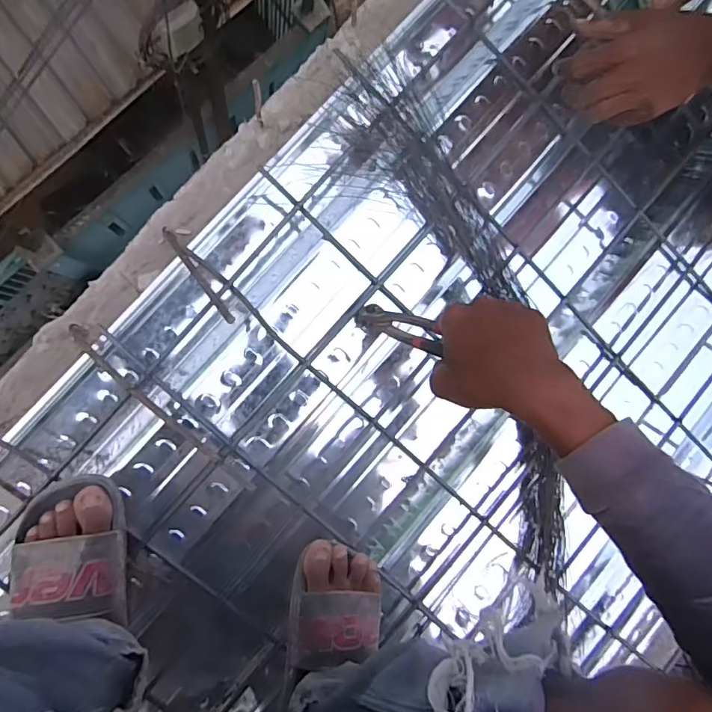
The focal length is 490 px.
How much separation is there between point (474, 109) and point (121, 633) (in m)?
0.71

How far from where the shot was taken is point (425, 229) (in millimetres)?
612

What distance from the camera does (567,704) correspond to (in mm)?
290

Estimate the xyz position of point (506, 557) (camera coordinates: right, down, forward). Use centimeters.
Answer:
(20.4, 27.3, 66.4)

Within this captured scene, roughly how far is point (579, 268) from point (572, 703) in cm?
57.2

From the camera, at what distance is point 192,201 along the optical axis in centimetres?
62.1

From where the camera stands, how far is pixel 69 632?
44.3cm

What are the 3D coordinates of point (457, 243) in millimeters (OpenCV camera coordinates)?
(126, -140, 608)

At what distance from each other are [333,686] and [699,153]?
33.83 inches

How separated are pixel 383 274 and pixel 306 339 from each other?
0.12m

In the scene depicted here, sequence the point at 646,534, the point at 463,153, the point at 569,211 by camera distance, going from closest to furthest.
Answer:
1. the point at 646,534
2. the point at 463,153
3. the point at 569,211

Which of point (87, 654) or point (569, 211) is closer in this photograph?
point (87, 654)

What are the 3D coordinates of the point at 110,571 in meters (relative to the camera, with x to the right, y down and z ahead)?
(-0.251, 0.220, 0.501)

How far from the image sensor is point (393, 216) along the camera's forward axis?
60.4 cm

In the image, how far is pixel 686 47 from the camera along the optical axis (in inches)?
18.37

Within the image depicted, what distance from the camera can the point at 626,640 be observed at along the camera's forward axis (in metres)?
0.71

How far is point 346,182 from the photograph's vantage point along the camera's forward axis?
2.062 ft

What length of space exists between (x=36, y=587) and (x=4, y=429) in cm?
20.4

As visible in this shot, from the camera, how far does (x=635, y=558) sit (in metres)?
0.34

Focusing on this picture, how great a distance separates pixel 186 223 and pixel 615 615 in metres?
0.82

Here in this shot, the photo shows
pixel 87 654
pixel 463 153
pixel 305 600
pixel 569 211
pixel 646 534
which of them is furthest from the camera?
pixel 569 211

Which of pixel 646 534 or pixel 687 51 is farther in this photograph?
pixel 687 51

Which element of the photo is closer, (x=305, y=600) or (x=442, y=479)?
(x=305, y=600)
